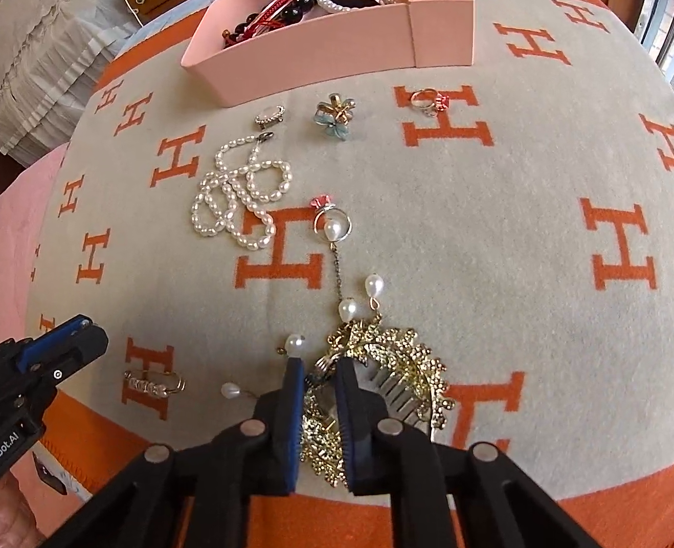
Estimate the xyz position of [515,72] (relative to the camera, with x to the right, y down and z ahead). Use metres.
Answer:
(0.111, -0.124, 0.139)

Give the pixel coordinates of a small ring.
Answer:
[271,119]

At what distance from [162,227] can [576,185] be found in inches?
9.36

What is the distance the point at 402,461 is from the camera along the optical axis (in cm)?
6.4

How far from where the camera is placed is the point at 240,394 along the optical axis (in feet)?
0.451

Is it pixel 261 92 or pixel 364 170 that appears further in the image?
pixel 261 92

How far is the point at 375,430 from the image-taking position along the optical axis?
77 millimetres

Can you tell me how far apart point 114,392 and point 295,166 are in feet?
0.613

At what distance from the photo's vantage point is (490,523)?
0.142 ft

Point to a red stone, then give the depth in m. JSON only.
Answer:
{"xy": [429, 100], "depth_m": 0.148}

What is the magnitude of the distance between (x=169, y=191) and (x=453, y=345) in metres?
0.191

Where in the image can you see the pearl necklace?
[236,196]

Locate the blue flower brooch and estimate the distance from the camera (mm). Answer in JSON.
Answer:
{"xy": [336, 118], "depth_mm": 144}

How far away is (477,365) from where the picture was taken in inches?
4.51

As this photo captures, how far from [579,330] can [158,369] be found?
0.217 metres

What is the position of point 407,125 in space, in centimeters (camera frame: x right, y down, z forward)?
(3.8, -7.7, 14.8)

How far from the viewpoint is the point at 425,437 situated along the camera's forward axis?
72 mm

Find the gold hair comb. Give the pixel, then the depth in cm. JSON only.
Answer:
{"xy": [400, 373], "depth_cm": 12.1}

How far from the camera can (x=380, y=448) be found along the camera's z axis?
72 mm

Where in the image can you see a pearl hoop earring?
(333, 227)

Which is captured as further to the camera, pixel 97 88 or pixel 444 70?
pixel 97 88

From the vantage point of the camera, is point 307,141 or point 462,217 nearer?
point 462,217

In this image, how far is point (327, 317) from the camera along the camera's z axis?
5.32 inches
